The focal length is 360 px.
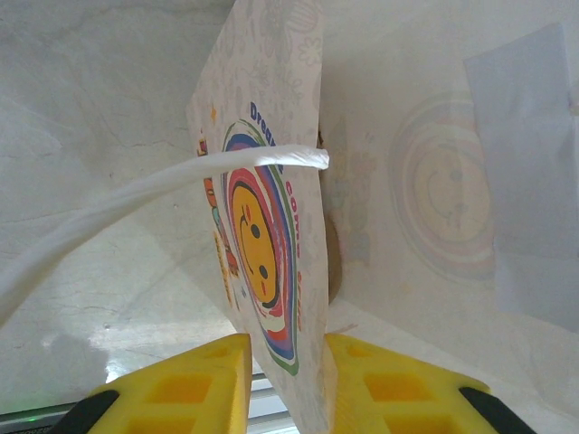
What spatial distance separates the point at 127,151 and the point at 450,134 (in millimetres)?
260

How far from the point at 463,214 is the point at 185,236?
23.8 cm

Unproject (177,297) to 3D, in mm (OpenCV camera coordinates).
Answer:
(-102, 75, 338)

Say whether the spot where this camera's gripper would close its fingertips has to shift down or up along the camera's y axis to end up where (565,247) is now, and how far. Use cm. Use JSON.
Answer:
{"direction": "up", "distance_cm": 2.2}

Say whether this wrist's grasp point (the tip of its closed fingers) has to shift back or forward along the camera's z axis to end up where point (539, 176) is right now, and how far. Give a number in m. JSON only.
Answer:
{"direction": "forward", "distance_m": 0.079}

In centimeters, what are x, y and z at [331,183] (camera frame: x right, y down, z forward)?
(4.6, -3.5, 35.0)

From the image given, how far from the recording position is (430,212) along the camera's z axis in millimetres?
236

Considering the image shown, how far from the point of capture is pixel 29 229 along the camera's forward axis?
11.43 inches

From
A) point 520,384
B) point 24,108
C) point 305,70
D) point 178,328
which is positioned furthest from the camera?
point 178,328

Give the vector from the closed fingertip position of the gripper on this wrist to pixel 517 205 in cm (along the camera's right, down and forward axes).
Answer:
(12.0, -4.2, 9.0)

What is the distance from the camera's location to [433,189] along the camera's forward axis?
23.0cm

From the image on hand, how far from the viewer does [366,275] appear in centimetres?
32.2

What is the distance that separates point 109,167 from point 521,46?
30.3 centimetres

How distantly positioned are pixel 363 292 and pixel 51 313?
27.5cm

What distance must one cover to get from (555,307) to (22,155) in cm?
37.5

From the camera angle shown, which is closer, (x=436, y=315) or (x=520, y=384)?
(x=520, y=384)

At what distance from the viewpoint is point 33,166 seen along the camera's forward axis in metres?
0.289

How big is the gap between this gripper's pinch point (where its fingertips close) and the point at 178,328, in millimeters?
277

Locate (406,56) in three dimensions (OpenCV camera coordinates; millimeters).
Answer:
(79, -104, 227)

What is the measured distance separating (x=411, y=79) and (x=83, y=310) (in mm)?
320

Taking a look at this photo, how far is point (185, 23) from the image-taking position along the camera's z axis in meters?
0.325

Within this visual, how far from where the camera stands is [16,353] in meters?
0.293

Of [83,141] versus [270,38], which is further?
[83,141]

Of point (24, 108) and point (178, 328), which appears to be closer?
point (24, 108)

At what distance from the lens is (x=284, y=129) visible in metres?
0.101

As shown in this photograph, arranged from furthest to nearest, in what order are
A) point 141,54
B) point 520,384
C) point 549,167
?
point 141,54 → point 520,384 → point 549,167

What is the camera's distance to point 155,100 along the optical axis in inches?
12.58
